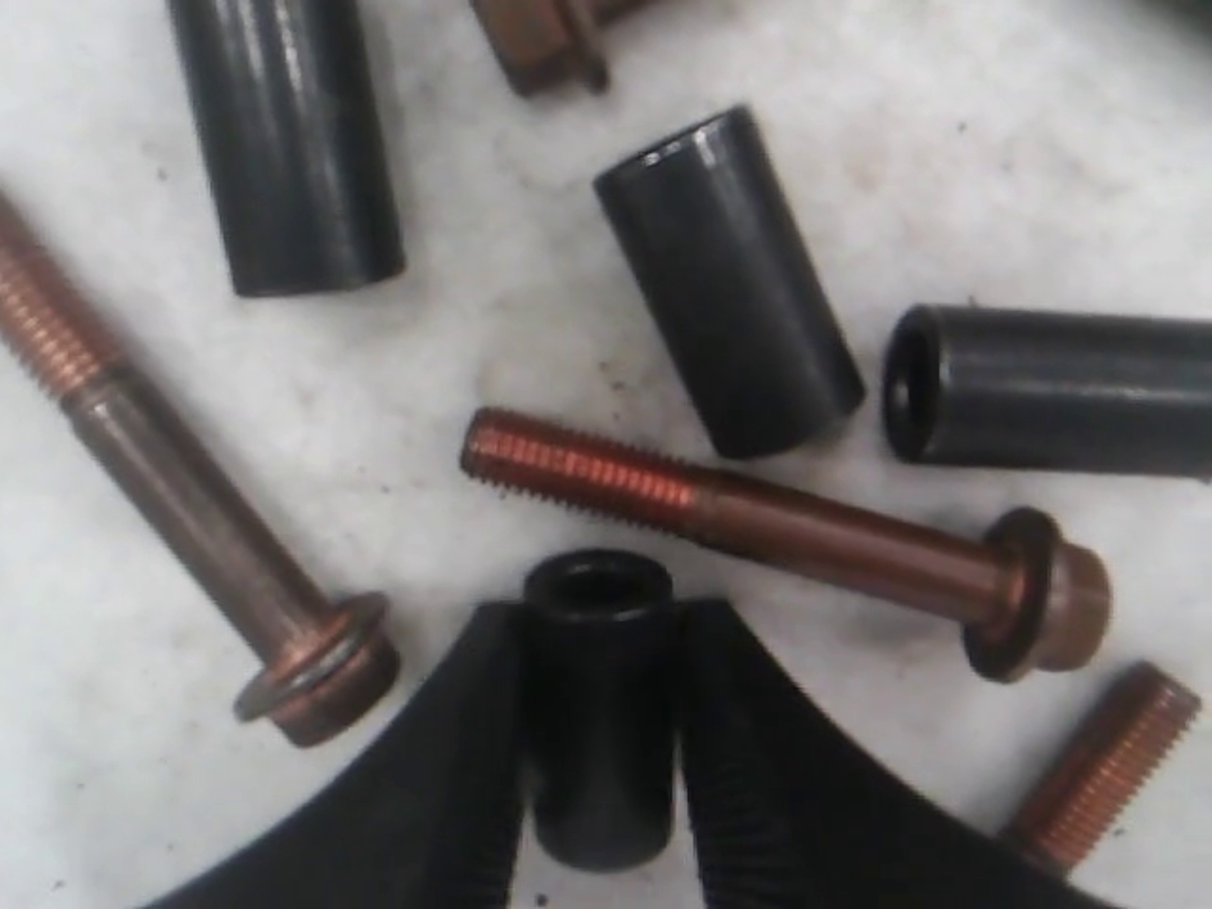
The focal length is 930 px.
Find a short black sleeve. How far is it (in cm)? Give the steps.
Location: (601, 711)
Edge pixels: (600, 550), (600, 872)
Span in the image = 872 - 550 = 322 px
Real span ≈ 3.7 cm
Depth = focal length * real span / span in the image = 930 * 3.7 / 322 = 10.7 cm
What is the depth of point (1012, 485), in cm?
11.5
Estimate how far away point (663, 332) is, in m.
0.099
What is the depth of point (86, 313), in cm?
10.2
